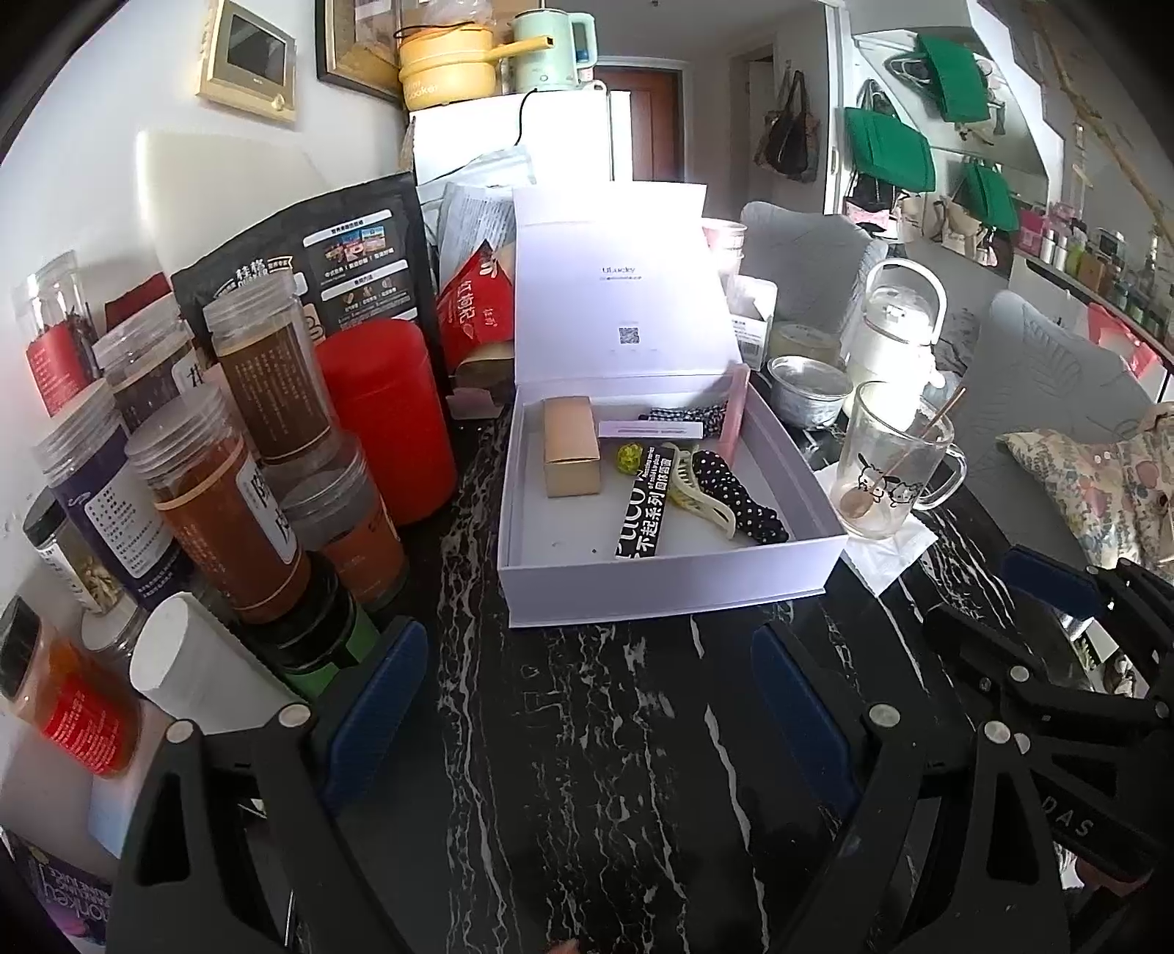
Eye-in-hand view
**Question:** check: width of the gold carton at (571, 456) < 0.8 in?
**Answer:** No

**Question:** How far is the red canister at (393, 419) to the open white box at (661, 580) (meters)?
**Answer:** 0.211 m

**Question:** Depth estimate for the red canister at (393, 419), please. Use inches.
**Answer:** It's 11.6 in away.

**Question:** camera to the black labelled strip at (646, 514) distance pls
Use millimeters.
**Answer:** The black labelled strip at (646, 514) sits about 313 mm away.

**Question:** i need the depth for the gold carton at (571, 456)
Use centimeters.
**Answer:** That's 34.9 cm.

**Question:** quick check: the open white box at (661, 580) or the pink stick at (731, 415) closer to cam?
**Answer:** The open white box.

